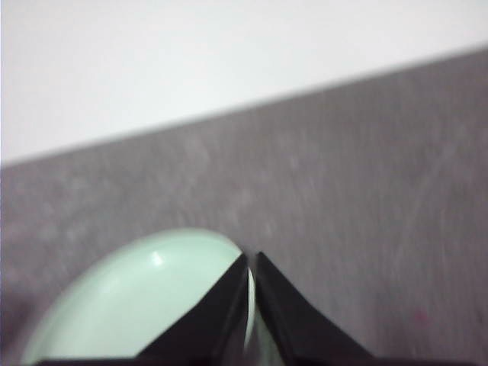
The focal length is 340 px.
State the distance between the gripper fingertips and the green plate at 145,297. Give it in centimeters. Answer: 24.8 cm
